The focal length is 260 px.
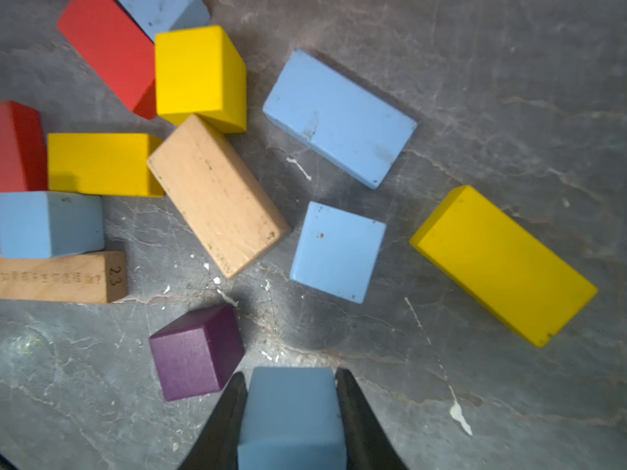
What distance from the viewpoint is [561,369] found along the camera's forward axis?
127 millimetres

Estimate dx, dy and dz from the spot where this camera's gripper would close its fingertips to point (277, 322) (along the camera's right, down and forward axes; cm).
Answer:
(-1.1, -0.8, 4.1)

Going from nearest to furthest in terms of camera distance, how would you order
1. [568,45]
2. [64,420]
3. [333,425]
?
[333,425], [568,45], [64,420]

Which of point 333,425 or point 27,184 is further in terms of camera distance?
point 27,184

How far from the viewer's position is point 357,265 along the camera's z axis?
0.331 feet

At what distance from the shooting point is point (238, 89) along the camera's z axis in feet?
0.384

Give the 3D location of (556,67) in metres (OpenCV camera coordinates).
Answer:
(0.100, -0.065, 0.119)

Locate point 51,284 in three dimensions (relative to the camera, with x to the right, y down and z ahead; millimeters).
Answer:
(-142, 25, 129)

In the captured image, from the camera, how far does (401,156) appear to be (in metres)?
0.126

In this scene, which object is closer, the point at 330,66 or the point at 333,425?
the point at 333,425

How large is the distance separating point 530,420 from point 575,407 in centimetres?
1.9

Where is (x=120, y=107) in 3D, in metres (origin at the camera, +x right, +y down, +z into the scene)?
(-0.106, -0.065, 0.134)

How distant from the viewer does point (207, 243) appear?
10.5 cm

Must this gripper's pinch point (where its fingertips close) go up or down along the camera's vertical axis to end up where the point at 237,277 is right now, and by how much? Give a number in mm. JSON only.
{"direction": "up", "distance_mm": 29}

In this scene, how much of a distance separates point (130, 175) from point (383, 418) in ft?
0.553

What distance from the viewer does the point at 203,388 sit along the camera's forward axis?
11.0cm

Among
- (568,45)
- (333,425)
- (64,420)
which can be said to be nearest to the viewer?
(333,425)

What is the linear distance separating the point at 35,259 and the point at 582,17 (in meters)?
0.277

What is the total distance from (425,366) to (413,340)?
0.043 ft

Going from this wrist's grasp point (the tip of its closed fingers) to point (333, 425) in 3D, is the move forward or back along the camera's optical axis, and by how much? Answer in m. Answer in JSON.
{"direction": "back", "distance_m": 0.021}

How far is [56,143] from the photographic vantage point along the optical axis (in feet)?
0.406

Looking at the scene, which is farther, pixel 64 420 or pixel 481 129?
pixel 64 420

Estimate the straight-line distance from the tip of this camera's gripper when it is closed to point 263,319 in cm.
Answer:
4.6

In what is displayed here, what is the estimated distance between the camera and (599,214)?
12.2 centimetres

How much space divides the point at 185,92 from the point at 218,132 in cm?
2.1

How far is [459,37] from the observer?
12.1 centimetres

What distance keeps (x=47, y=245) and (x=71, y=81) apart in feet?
0.295
